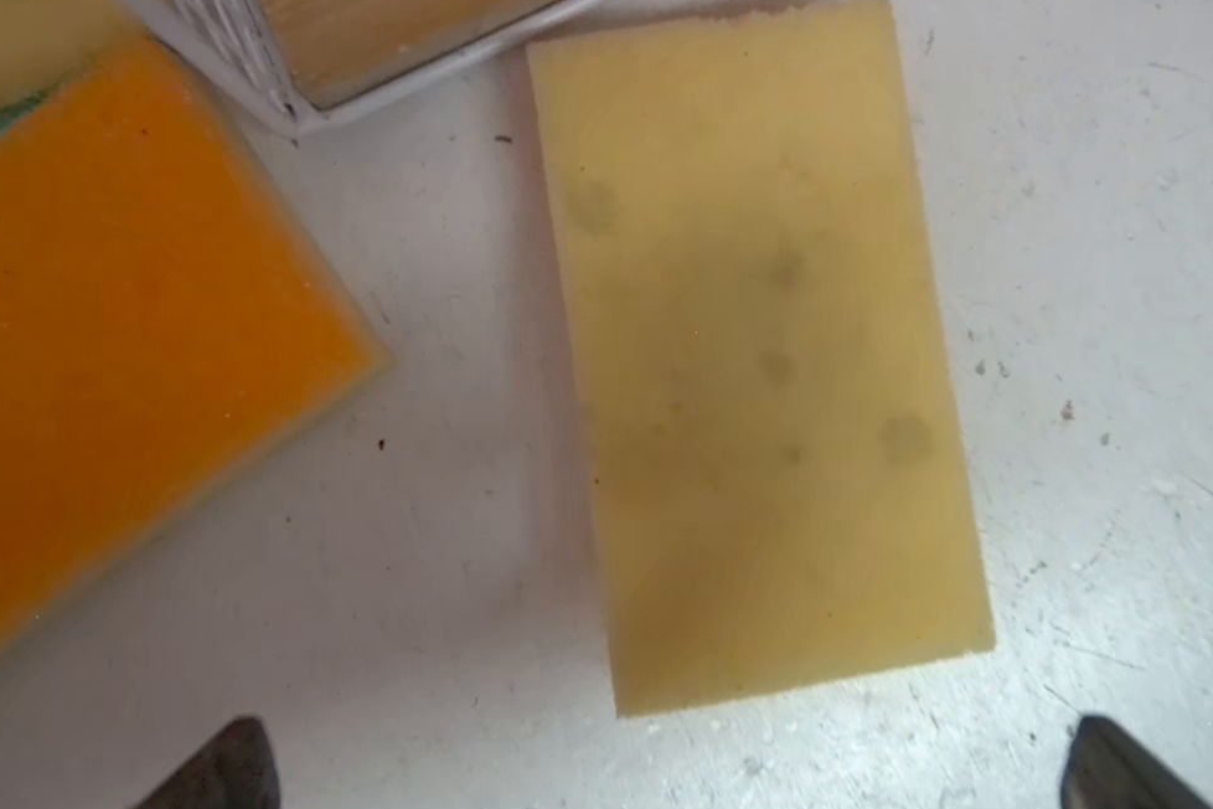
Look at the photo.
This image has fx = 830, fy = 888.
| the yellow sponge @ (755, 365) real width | 7.0 centimeters |
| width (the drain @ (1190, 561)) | Drain not found |
